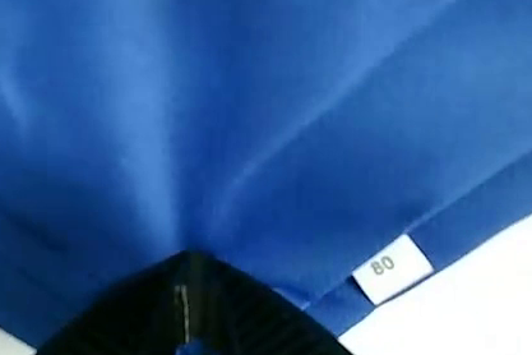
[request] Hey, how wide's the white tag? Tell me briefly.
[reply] Close to 0.016 meters.
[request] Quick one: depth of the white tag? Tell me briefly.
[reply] Close to 0.130 meters.
